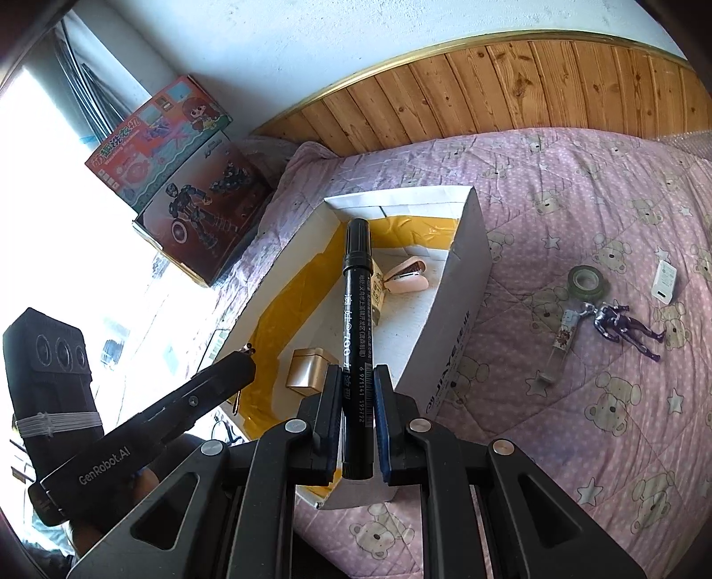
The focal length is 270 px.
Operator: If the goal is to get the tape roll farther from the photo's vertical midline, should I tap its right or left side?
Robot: Left
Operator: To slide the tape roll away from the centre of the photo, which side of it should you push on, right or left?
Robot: Left
